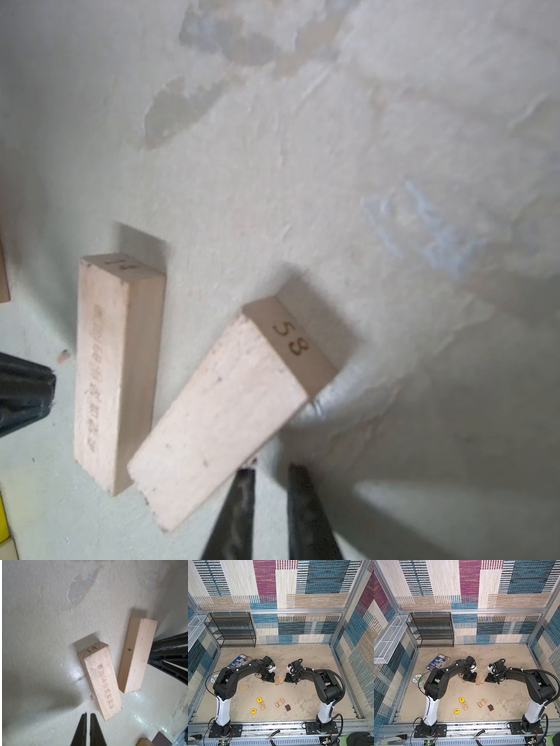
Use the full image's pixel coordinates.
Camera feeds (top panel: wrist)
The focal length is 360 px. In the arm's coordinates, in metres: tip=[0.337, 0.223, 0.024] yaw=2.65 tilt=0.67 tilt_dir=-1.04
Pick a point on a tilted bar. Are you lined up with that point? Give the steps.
Tilted bar: at (231, 408)
Spot straight below the gripper: (282, 476)
Gap right in the image: about -0.005 m
Gap up in the image: about 0.024 m
Image right, in the arm's axes = (cos(yaw), sin(yaw)) = (cos(2.65), sin(2.65)) = (-0.882, 0.472)
Image up, in the arm's axes = (-sin(yaw), cos(yaw)) = (-0.472, -0.882)
Move = gap right * image right + gap up * image up = -0.005 * (-0.882, 0.472) + 0.024 * (-0.472, -0.882) = (-0.007, -0.024) m
Goal = tip + move = (0.337, 0.223) + (-0.007, -0.024) = (0.330, 0.199) m
Distance to move = sqrt((-0.007)^2 + (-0.024)^2) = 0.025 m
Lined up (within 0.02 m)? 0.025 >= 0.02, so no
